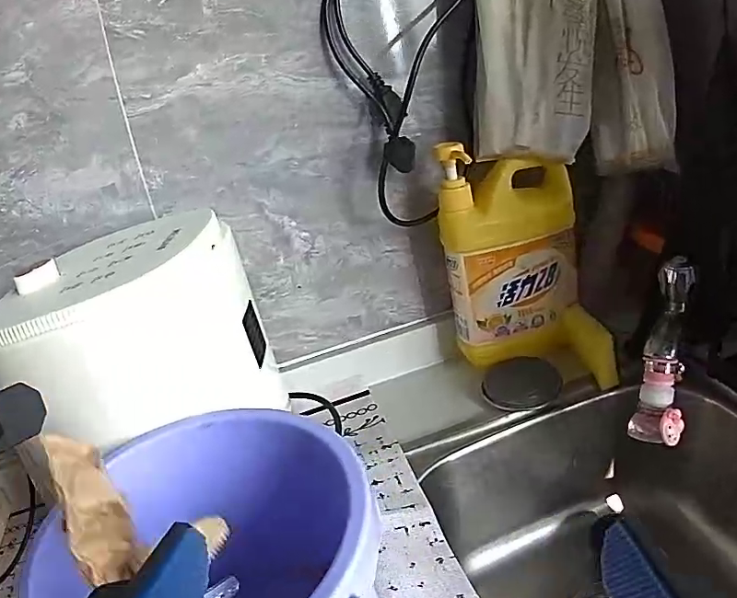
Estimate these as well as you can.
Taking depth into account, the surface at (265, 391) and the surface at (380, 136) are 284 millimetres apart.
Taking depth into account, the surface at (52, 227) and the surface at (168, 413) are 283 millimetres apart.
Taking depth into account, the surface at (296, 496) and the surface at (453, 294) are 312 millimetres apart.
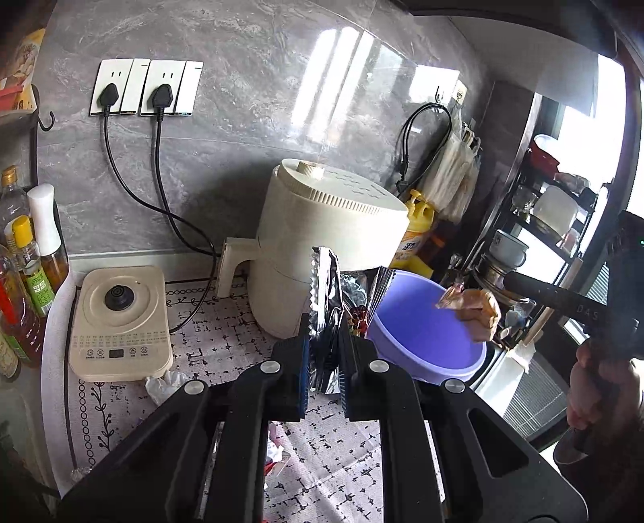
Taking depth into account, the surface at (481, 102) and the surface at (455, 101) are 180 millimetres apart.
Taking depth into account, the surface at (184, 288) and the surface at (401, 130) are 592 millimetres apart.
Taking depth into account, the surface at (265, 207) and the surface at (117, 192) are 261 millimetres apart.
